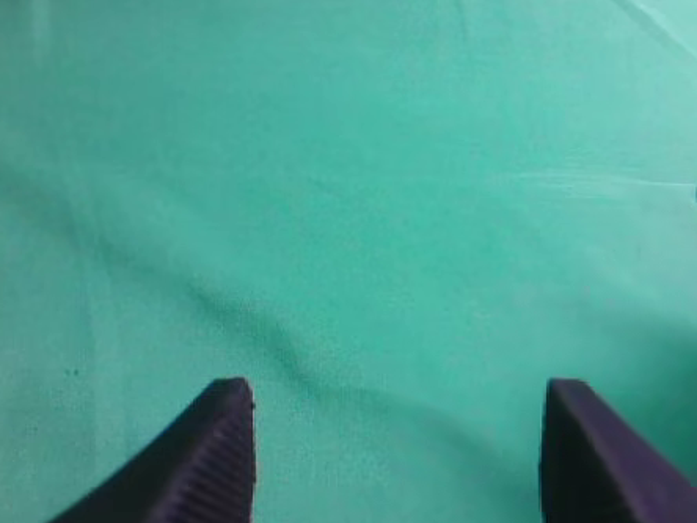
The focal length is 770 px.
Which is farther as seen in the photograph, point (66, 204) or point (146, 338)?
point (66, 204)

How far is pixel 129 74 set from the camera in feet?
1.282

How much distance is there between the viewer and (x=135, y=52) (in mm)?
409

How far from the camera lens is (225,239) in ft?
0.985

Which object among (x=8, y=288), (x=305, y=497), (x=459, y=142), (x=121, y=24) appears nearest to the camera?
(x=305, y=497)

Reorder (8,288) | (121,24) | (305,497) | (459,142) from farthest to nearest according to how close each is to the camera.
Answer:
(121,24), (459,142), (8,288), (305,497)

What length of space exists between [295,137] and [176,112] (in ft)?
0.196

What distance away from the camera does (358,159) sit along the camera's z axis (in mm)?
342

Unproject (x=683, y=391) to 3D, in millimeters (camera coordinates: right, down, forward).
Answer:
(109, 42, 248)

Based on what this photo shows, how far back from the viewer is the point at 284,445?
9.10 inches

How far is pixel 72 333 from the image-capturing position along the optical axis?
26.3cm

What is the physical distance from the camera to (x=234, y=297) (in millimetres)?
276

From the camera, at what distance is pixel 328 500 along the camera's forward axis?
0.218 metres

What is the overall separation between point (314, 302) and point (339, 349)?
0.080 ft

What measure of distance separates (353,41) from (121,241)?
0.193m

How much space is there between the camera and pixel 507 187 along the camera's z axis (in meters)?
0.328

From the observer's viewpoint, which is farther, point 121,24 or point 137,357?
point 121,24

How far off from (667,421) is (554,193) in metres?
0.118

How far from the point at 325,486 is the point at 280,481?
13 mm

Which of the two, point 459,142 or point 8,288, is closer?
point 8,288

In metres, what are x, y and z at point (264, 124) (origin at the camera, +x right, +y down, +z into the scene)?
(-0.039, -0.064, 0.362)

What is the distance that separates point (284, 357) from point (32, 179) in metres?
0.144

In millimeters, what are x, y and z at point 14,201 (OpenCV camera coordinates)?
(-131, -24, 314)
